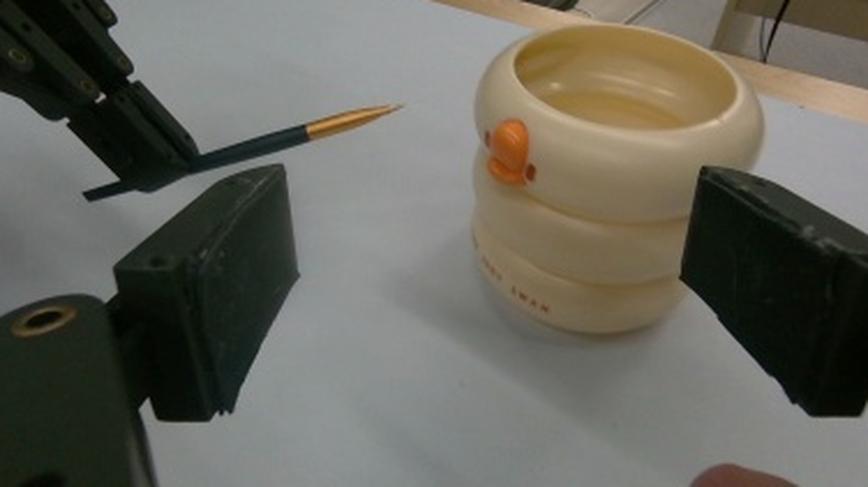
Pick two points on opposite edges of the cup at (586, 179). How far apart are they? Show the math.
Physical size ≈ 12.6 cm
Opposite edges: (518, 307), (664, 34)
Size in pixels = √((664 - 518)² + (307 - 34)²) = 310 px
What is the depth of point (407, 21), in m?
0.45
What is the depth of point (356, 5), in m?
0.47
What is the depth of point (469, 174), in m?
0.29
